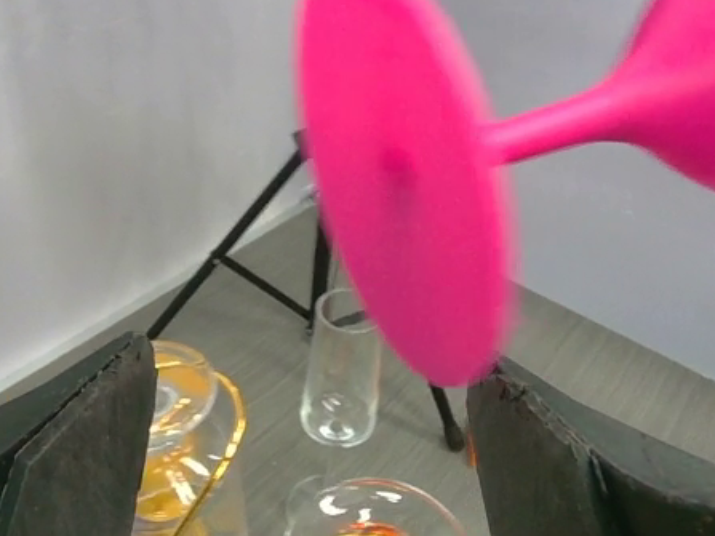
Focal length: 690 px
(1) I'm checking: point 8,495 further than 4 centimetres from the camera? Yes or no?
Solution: yes
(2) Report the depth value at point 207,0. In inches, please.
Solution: 29.0 inches
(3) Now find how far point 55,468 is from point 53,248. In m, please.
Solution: 0.678 metres
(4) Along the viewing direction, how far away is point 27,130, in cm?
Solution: 62.7 centimetres
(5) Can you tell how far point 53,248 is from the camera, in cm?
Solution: 70.7 centimetres
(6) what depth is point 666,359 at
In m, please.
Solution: 0.836 metres
